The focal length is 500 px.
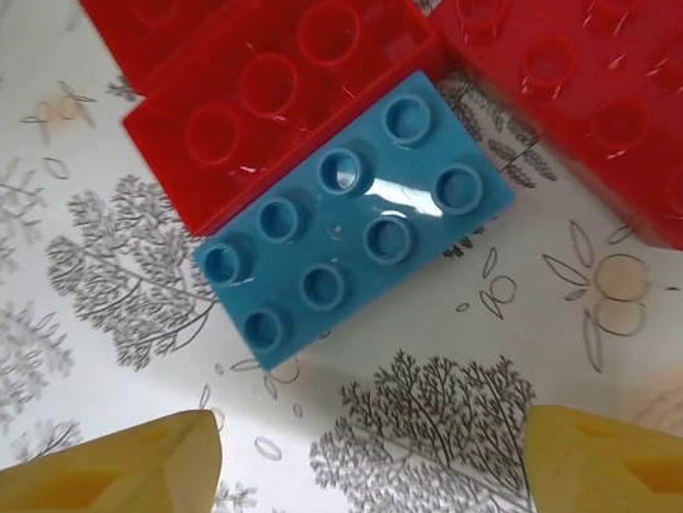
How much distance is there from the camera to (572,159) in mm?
90

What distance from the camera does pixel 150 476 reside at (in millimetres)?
70

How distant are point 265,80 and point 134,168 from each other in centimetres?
5.6

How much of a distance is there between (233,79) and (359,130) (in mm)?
31

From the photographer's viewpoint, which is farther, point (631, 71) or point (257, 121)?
point (257, 121)

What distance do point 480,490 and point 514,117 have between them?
84 millimetres

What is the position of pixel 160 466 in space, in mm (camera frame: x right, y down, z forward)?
(-26, 30, 72)

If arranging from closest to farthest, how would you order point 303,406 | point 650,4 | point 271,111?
point 650,4
point 271,111
point 303,406

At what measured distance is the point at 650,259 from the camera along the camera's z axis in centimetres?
10.0

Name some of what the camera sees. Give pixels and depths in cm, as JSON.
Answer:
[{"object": "blue lego", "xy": [350, 210], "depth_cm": 9.8}]

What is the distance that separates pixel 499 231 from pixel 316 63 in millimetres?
53

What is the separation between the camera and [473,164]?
0.09 m

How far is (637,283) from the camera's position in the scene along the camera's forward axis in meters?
0.10

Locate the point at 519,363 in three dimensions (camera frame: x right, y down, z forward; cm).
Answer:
(4.0, 2.4, 11.0)

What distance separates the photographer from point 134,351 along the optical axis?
141 millimetres

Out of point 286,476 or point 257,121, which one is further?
point 286,476

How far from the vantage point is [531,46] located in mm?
85

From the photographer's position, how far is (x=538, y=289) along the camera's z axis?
10.7 centimetres
